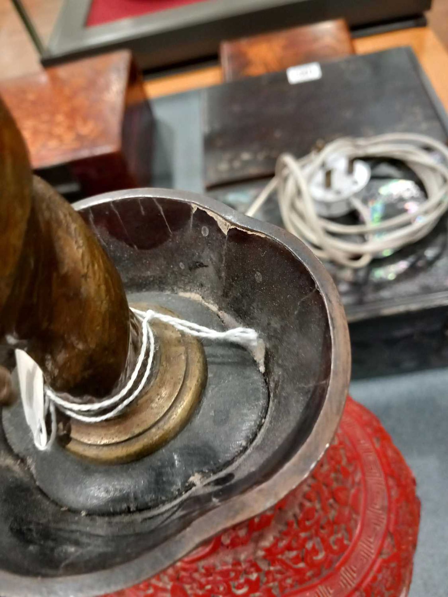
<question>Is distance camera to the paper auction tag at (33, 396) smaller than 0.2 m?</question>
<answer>no</answer>
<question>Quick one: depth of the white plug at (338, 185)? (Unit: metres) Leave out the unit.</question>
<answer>0.556</answer>
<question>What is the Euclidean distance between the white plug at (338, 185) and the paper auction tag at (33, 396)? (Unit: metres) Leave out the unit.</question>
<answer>0.294</answer>
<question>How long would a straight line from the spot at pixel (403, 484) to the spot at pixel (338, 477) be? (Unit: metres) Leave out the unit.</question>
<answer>0.043</answer>
